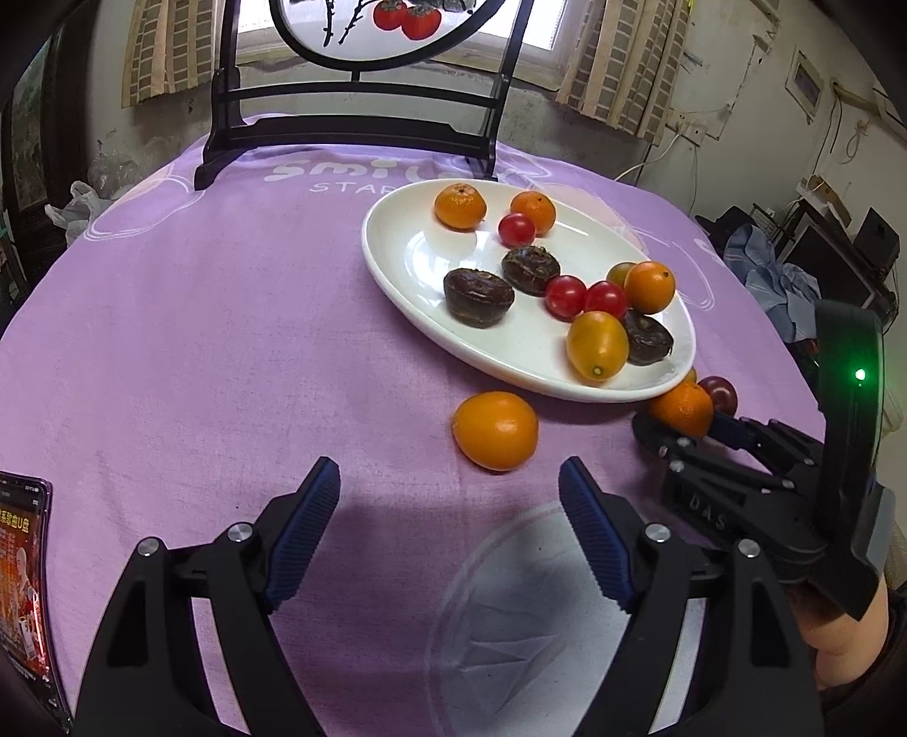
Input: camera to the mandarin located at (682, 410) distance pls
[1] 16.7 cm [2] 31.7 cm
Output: [1]
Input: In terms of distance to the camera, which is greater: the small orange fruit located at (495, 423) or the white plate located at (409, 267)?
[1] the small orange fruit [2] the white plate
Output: [2]
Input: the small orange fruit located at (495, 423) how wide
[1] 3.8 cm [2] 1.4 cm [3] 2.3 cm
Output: [1]
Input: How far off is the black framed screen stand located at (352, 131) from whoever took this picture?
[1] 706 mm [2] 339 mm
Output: [2]
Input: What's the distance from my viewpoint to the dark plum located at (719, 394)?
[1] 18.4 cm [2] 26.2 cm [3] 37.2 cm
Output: [1]
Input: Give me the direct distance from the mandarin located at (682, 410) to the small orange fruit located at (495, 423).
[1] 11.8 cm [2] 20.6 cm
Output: [1]
